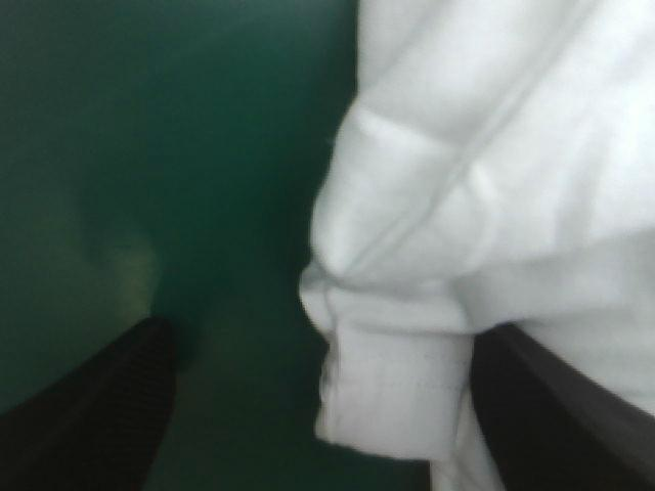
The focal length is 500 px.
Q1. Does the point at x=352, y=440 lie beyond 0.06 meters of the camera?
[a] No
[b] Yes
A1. b

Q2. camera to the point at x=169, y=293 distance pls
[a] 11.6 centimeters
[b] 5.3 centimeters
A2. a

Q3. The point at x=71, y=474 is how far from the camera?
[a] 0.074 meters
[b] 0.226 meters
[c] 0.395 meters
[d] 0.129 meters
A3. a

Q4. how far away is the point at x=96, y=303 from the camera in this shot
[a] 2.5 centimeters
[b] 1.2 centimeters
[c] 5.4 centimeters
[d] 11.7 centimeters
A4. d

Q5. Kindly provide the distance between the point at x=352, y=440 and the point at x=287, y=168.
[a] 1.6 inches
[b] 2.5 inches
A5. b

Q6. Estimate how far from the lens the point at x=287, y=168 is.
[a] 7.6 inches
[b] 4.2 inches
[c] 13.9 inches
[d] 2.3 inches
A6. b

